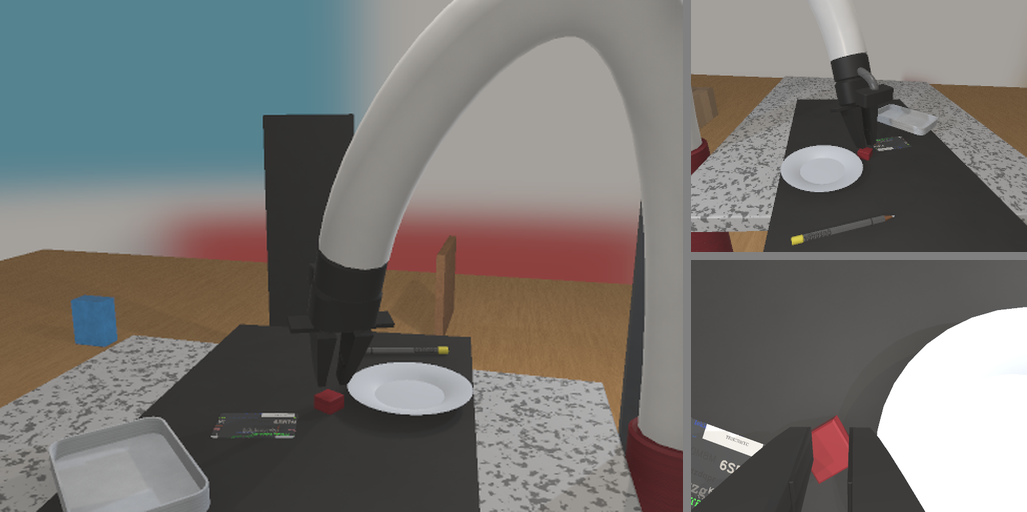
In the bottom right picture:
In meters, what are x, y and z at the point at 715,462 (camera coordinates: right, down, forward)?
(-0.086, 0.046, 0.132)

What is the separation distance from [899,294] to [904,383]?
52 mm

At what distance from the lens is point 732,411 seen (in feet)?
0.433

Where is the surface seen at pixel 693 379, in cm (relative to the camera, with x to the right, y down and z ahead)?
(-10.0, -0.4, 13.2)

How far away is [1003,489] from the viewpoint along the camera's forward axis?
0.412 ft

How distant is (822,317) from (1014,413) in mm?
117

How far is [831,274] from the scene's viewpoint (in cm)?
12.9

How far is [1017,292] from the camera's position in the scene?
0.417 ft

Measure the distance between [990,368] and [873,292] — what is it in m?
0.075

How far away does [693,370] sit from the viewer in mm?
132

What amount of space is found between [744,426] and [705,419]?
0.024 m

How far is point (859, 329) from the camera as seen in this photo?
12.9cm

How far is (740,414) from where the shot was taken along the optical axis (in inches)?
5.20

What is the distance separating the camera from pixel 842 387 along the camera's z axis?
13.0 cm

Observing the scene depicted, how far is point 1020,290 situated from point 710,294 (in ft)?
0.580

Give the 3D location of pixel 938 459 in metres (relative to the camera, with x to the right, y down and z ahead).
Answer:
(0.043, 0.040, 0.126)

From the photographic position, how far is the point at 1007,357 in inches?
4.70

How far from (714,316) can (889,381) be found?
11.1 centimetres
